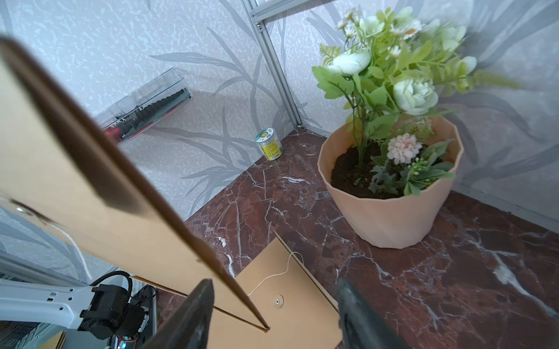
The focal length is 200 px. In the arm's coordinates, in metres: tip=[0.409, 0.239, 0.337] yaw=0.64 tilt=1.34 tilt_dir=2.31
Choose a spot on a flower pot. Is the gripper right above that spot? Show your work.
Flower pot: at (389, 217)
Going straight down, the gripper lands: below the image
Gap right in the image ≈ 0.099 m
Gap up in the image ≈ 0.140 m
Image right, in the arm's axes = (cos(yaw), sin(yaw)) = (cos(0.64), sin(0.64)) = (0.802, 0.597)
Image up, in the arm's axes = (-sin(yaw), cos(yaw)) = (-0.597, 0.802)
Move = gap right * image right + gap up * image up = 0.099 * (0.802, 0.597) + 0.140 * (-0.597, 0.802) = (-0.004, 0.171) m
Target = tip + move = (0.409, 0.239) + (-0.004, 0.171) = (0.405, 0.410) m
Distance to move = sqrt((-0.004)^2 + 0.171^2) = 0.171 m
Lined up (within 0.02 m)? 0.171 >= 0.02, so no
